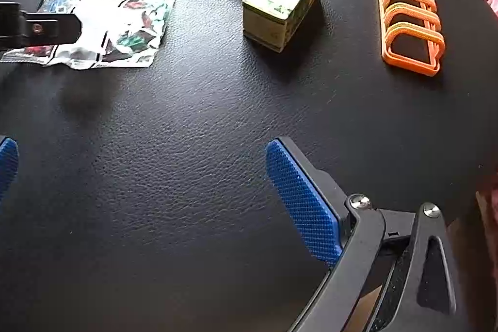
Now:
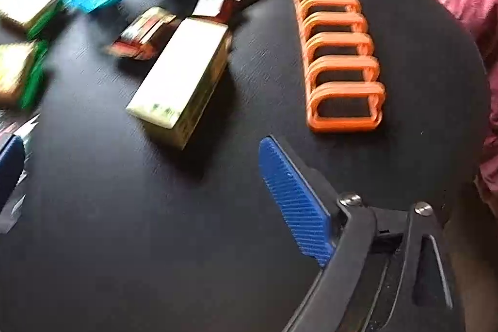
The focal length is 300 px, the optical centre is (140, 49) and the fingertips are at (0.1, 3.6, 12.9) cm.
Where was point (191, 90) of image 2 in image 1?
out of view
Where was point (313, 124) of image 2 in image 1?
[387, 57]
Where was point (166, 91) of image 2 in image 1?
out of view
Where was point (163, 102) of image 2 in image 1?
[275, 0]
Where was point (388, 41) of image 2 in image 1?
[446, 14]
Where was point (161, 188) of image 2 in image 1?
[256, 79]
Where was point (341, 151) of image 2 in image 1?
[405, 86]
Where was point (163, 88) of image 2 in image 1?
out of view
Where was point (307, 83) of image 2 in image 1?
[383, 23]
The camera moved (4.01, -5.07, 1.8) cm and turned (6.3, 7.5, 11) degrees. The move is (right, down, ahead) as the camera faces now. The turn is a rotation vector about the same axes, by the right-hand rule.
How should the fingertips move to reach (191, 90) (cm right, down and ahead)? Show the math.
Match in image 1: out of view, so can't triangulate
Depth by eye ≈ 15.5 cm
Right of the camera = (x - centre x) * depth / focal length = (191 - 140) * 15.5 / 300 = 2.6 cm
Down from the camera = (y - centre y) * depth / focal length = (90 - 49) * 15.5 / 300 = 2.1 cm
Offset = (right, down, depth) - fingertips = (2.6, 2.1, 15.5) - (0.1, 3.6, 12.9) = (2.5, -1.5, 2.6) cm
Between the fingers? no
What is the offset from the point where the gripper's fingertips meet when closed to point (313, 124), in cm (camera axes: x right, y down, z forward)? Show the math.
Match in image 1: (387, 57)
Lens distortion: too large to triangulate
Depth by eye ≈ 14.6 cm
Right of the camera ≈ 9.9 cm
Down from the camera ≈ 4.2 cm
Offset = (right, down, depth) - fingertips = (9.9, 4.2, 14.6) - (0.1, 3.6, 12.9) = (9.8, 0.6, 1.7) cm
Between the fingers? no
